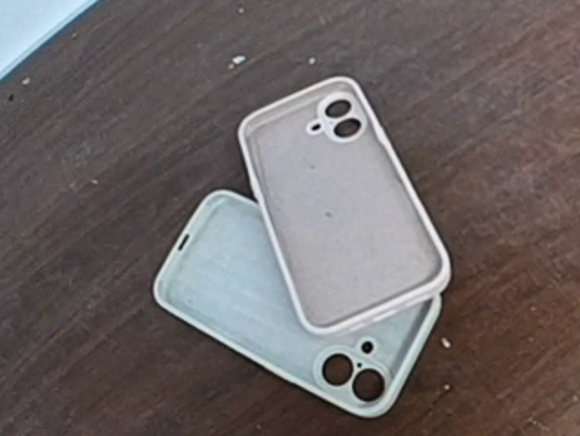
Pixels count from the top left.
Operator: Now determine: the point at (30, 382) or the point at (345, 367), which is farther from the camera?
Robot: the point at (30, 382)
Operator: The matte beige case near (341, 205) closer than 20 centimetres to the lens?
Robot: no
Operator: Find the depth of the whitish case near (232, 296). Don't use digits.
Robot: thirty-three centimetres
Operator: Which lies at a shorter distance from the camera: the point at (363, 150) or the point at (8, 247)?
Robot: the point at (363, 150)
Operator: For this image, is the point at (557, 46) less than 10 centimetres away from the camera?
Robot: no
